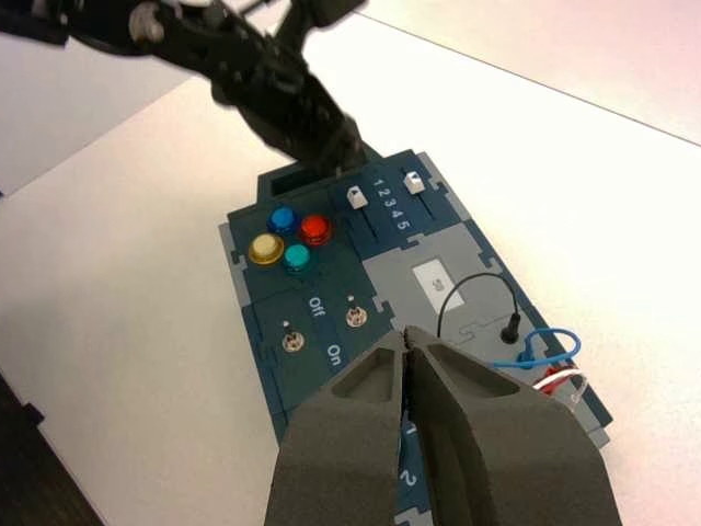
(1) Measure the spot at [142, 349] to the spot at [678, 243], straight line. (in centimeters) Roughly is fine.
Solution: 57
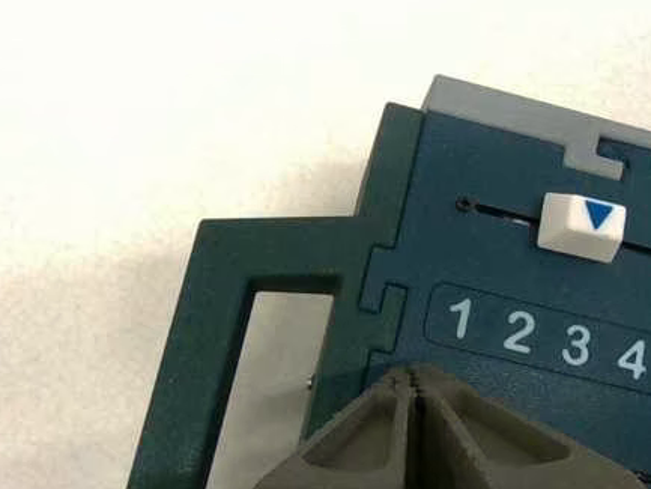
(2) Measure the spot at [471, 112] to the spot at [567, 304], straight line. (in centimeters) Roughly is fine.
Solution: 5
